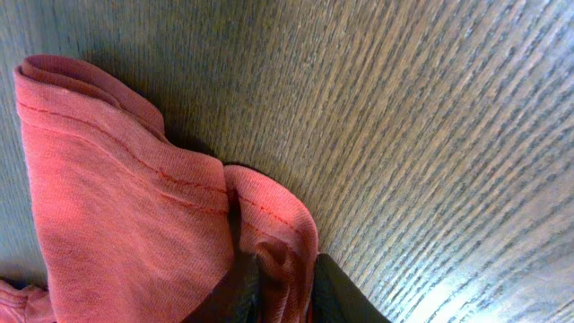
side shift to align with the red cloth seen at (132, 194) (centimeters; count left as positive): 5.2
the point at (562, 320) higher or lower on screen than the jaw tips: lower
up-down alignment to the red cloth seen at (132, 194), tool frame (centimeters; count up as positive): 1.9
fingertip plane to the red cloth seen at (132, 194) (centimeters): 1.4
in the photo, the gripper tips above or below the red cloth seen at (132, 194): below
